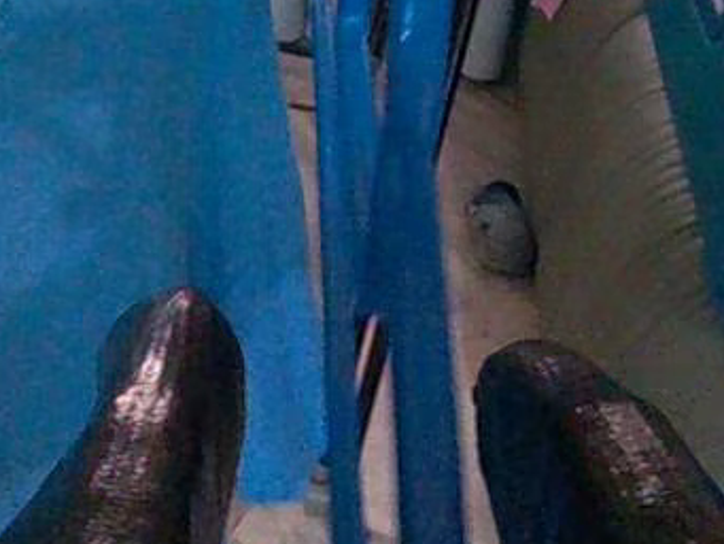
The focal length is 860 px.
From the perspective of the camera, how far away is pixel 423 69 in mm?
98

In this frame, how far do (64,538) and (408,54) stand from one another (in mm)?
64

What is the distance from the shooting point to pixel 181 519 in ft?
0.208

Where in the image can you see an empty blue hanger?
[398,377]

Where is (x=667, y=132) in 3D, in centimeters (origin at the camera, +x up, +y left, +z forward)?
(9.3, -20.6, 61.7)

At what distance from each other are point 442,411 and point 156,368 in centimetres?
2.7

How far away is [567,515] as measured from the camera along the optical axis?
7.4cm

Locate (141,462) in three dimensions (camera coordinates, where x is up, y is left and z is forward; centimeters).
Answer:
(-1.5, 1.7, 6.6)

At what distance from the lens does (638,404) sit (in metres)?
0.080

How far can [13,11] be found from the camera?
20.6cm

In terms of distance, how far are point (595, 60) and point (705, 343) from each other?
32.8 centimetres

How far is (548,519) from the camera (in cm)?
7.8

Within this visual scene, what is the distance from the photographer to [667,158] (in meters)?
0.609

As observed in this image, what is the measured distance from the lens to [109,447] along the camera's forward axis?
67 millimetres
